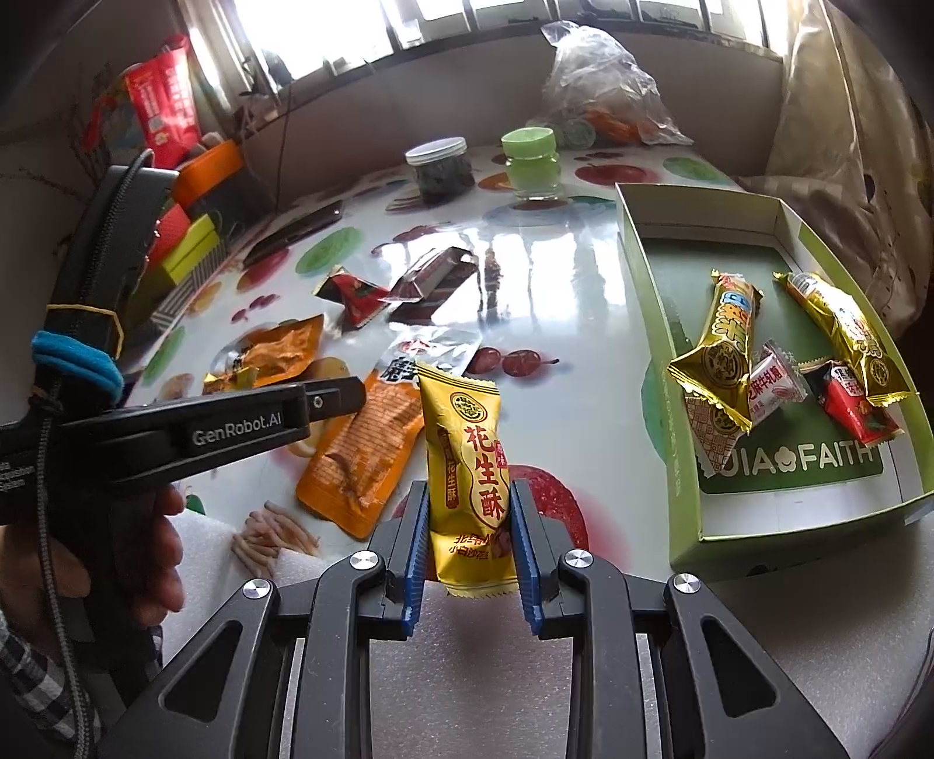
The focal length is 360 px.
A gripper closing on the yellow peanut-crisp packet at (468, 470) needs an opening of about 2.5cm.
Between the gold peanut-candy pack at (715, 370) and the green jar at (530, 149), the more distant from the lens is the green jar.
